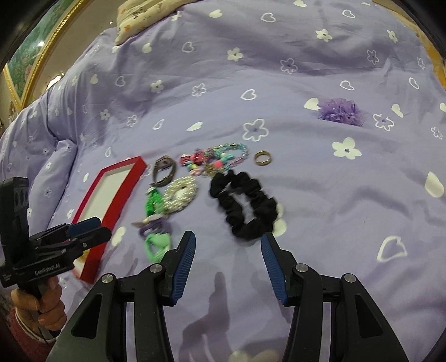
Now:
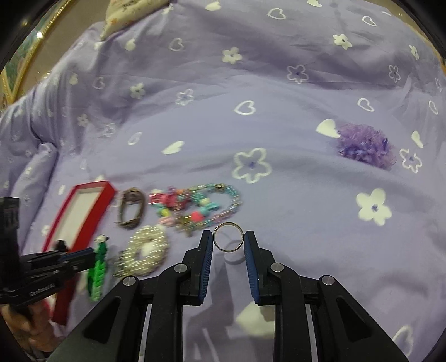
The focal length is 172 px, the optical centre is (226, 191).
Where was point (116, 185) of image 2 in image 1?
[146, 160]
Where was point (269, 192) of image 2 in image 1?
[268, 145]
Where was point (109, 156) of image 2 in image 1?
[135, 141]
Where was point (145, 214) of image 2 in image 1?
[176, 171]
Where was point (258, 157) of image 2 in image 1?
[259, 124]
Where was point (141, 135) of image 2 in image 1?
[164, 121]
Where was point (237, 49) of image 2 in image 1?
[239, 49]
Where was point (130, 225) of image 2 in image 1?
[163, 183]
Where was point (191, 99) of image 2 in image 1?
[204, 91]
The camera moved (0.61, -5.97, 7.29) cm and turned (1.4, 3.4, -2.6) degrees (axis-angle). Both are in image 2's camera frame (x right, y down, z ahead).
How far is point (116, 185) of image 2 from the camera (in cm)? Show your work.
In image 1: (146, 160)
Lens distortion: too large to triangulate
Depth ≈ 28.6 cm
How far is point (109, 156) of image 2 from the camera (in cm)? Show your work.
In image 1: (135, 141)
Lens distortion: too large to triangulate
Depth ≈ 34.6 cm
